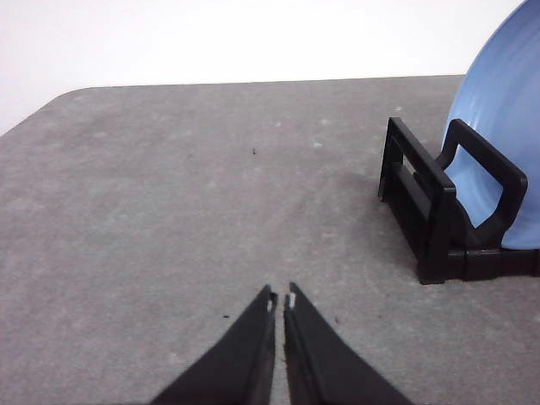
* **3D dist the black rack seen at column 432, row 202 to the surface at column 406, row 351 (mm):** 94
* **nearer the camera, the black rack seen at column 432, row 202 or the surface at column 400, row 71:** black rack seen at column 432, row 202
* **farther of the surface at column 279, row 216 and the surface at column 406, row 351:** surface at column 279, row 216
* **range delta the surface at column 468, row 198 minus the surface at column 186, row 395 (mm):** 246
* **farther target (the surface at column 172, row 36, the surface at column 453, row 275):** surface at column 172, row 36
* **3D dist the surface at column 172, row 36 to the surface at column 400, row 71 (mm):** 398
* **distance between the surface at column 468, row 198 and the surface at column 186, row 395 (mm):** 305
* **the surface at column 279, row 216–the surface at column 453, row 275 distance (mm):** 151
